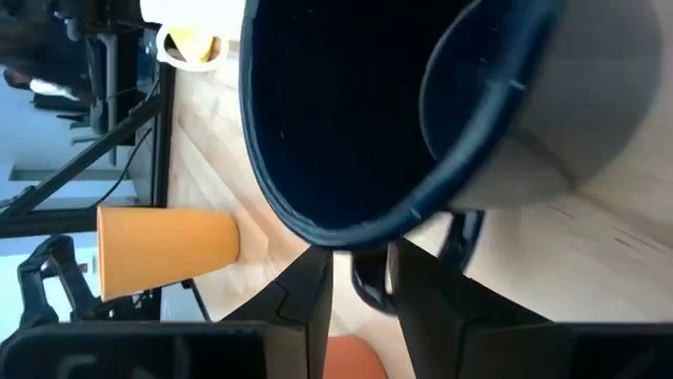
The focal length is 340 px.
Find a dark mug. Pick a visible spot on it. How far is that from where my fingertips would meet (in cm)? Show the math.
Where the fingertips would meet: at (364, 249), depth: about 10.9 cm
Dark mug: at (431, 105), depth: about 14.0 cm
Forward = object depth - fingertip depth = 14.0 - 10.9 = 3.1 cm
Right of the fingertips: about 3.1 cm
Down from the fingertips: about -5.4 cm
Distance = sqrt(forward^2 + right^2 + down^2) = sqrt(3.1^2 + 3.1^2 + (-5.4)^2) = 7.0 cm
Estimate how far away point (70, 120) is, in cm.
431.5
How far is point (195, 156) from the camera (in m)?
0.493
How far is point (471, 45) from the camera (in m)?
0.127
